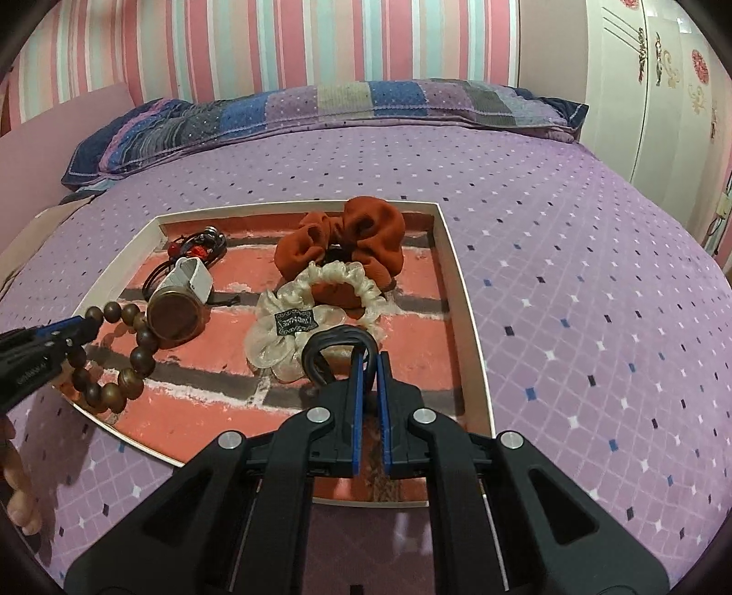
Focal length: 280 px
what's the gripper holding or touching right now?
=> it looks like its tips are at a black loop, maybe a hair tie.
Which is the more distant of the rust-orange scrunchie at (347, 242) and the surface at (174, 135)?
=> the surface at (174, 135)
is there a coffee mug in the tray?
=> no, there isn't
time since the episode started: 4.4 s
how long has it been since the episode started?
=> 4.4 seconds
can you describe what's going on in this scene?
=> a tray with a brick-patterned base sits on a bed with a purple dotted cover, holding a few accessories like scrunchies, a watch and a beaded bracelet. a black gripper reaches in from the bottom of the view. behind the bed there's a striped curtain and a pale cabinet.
